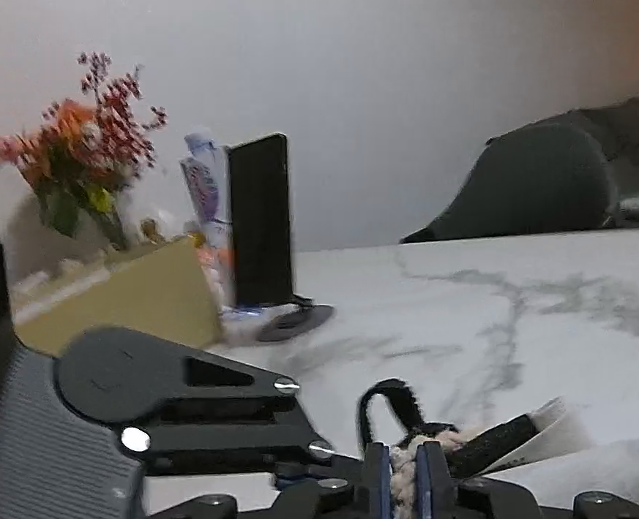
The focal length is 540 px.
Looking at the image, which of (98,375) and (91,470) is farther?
(98,375)

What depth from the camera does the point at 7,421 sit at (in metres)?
0.124

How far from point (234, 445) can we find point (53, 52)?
0.933 meters

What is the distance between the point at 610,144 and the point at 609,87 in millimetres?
627

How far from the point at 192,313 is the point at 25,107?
55.2 cm

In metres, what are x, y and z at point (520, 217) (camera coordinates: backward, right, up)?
(-1.227, 0.469, 0.107)

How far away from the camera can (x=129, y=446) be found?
13.4cm

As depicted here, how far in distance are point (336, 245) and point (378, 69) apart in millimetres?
457

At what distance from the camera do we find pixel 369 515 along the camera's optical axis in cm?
9.0

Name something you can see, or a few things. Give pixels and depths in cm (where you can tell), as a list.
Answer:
- stand (296, 320): 54.8 cm
- braided cream rope handle (404, 471)

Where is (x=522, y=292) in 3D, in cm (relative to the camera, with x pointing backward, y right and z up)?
(-44.3, 17.2, -2.6)

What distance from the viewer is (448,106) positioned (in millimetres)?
1422

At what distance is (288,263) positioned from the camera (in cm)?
50.1

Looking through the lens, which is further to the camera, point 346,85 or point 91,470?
point 346,85

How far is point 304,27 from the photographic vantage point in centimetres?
115.5

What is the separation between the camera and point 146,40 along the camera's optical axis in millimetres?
943

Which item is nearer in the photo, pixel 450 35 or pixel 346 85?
pixel 346 85

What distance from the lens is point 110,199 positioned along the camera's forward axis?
0.802m
